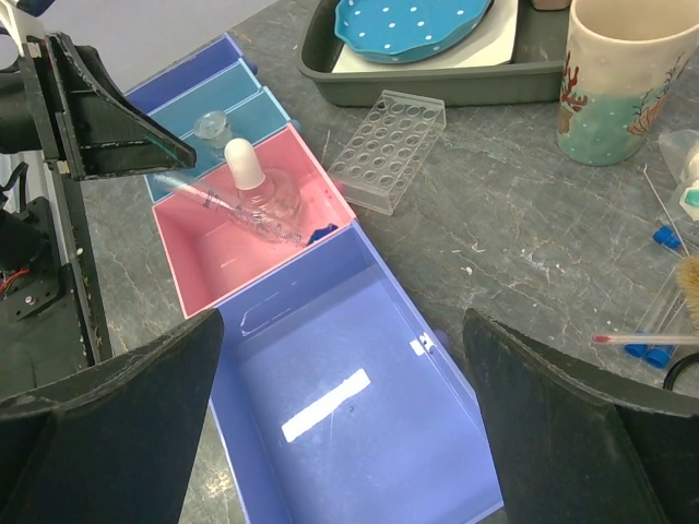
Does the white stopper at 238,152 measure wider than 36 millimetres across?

No

